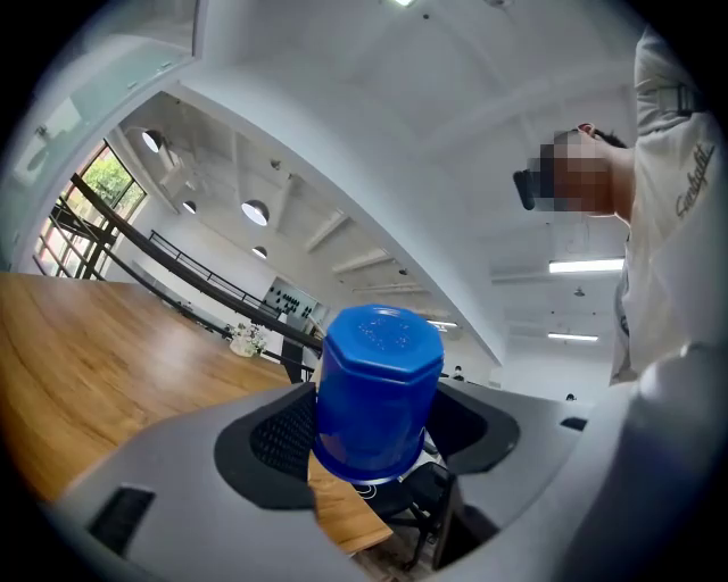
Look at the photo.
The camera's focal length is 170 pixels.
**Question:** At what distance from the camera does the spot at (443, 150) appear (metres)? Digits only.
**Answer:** 1.8

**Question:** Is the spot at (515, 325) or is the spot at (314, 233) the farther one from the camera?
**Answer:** spot at (314, 233)

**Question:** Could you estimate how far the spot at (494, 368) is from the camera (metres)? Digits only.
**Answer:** 4.2

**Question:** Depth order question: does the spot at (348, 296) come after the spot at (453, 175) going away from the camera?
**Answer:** Yes

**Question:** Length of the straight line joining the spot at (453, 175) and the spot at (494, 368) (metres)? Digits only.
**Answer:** 5.2

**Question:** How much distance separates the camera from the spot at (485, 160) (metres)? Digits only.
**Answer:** 1.7

